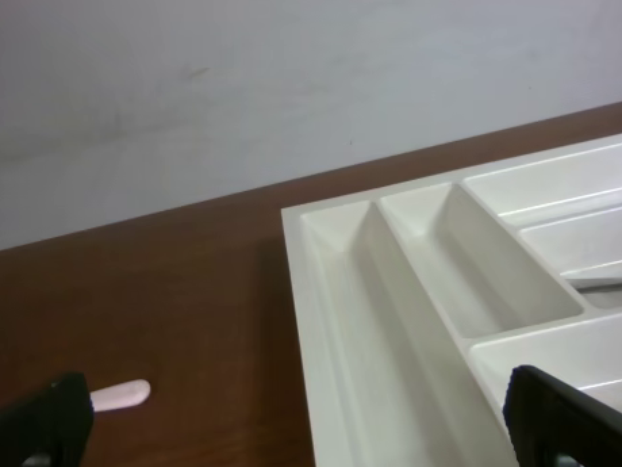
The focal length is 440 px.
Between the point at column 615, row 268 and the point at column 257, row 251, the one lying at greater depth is the point at column 257, row 251.
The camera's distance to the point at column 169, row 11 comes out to 20.4 in.
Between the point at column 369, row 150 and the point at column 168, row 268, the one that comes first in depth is the point at column 168, row 268.
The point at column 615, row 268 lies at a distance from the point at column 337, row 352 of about 9.2 in.
